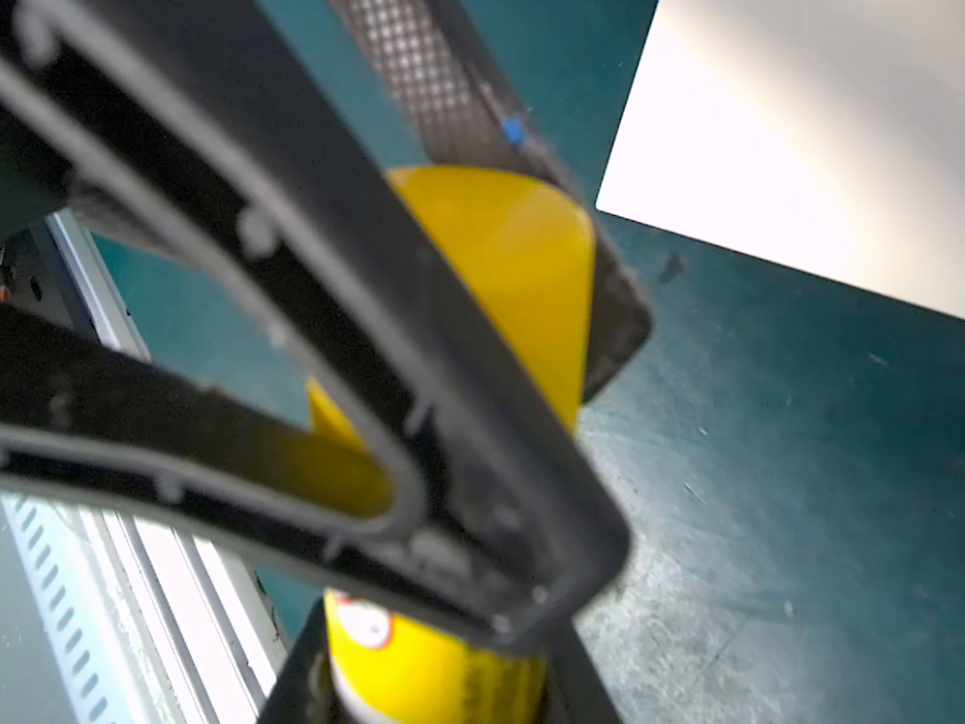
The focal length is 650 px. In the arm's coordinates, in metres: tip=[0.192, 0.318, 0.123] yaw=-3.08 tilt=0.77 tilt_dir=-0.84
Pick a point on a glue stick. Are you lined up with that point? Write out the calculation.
Glue stick: at (441, 693)
Going straight down, the gripper lands at: (450, 646)
Error right in the picture ≈ 0.011 m
Error up in the picture ≈ 0.005 m, after correcting for the viewing angle (in raw pixels, the point is below the landing spot)
Picture right, in the arm's axes = (cos(yaw), sin(yaw)) = (cos(-3.08), sin(-3.08)) = (-0.998, -0.062)
Picture up, in the arm's axes = (-sin(yaw), cos(yaw)) = (0.062, -0.998)
Move = error right × picture right + error up × picture up = 0.011 × (-0.998, -0.062) + 0.005 × (0.062, -0.998) = (-0.011, -0.006) m
Target = tip + move = (0.192, 0.318) + (-0.011, -0.006) = (0.181, 0.312) m
Length of the move = √((-0.011)² + (-0.006)²) = 0.013 m
Lined up (within 0.02 m)? 0.013 < 0.02, so yes
